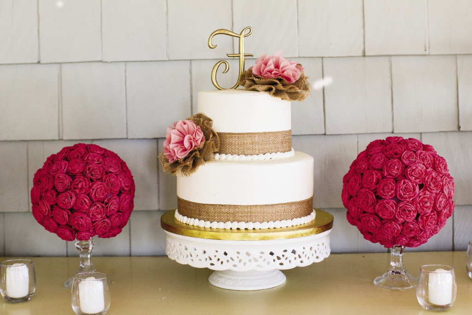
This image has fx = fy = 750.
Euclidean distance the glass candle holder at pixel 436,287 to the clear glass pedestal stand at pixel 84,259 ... 2 feet
